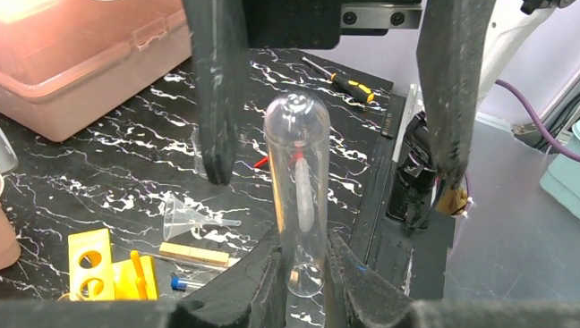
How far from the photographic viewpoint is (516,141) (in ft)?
2.651

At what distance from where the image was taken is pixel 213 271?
0.507 metres

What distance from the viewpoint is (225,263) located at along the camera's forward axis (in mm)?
506

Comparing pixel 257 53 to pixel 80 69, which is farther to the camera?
pixel 257 53

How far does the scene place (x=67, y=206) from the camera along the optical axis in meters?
0.542

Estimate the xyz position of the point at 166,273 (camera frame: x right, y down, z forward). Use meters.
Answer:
(-0.158, 0.142, 0.498)

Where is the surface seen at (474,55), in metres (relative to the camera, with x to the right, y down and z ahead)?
(0.050, -0.029, 0.103)

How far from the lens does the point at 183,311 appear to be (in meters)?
0.036

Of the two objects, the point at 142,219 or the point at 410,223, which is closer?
the point at 142,219

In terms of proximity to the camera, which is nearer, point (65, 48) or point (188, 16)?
point (188, 16)

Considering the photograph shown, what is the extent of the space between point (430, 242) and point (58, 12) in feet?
1.999

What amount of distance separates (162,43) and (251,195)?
320 mm

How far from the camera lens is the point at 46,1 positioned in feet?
1.635

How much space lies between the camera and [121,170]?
0.599 m

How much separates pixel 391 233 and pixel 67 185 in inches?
19.12

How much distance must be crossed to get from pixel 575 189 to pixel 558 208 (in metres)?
0.049

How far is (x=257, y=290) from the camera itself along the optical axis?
0.273 feet

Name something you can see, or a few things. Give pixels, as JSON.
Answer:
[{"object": "clear glass tube", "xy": [297, 165]}]
